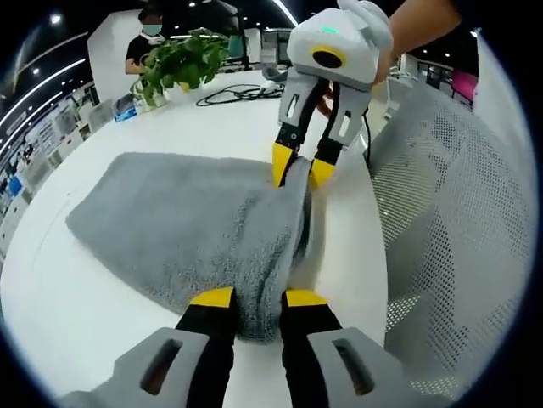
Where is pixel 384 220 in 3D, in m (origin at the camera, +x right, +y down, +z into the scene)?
(0.137, 0.015, 0.175)

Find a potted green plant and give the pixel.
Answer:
(180, 61)

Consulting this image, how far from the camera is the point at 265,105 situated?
1.420ft

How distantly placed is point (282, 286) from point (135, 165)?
0.282 metres

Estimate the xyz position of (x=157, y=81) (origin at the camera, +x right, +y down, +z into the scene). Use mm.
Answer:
(-375, -436, 421)

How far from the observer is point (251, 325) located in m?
0.100

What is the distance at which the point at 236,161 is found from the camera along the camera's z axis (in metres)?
0.218

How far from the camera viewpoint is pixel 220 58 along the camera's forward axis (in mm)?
457

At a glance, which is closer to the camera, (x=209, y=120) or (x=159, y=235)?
(x=159, y=235)

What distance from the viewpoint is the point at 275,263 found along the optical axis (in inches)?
4.81

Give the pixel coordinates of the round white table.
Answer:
(76, 306)

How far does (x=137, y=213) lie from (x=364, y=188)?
28.1cm

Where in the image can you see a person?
[146, 38]

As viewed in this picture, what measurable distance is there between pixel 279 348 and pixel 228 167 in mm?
195

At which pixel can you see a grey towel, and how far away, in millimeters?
(187, 225), 160 millimeters

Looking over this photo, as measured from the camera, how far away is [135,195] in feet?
0.635

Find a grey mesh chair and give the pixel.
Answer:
[458, 246]

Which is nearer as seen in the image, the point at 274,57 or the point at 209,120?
the point at 209,120

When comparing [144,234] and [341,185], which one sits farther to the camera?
[341,185]

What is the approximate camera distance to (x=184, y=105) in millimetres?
519

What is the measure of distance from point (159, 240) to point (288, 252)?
0.121m

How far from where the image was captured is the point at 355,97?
0.138 m
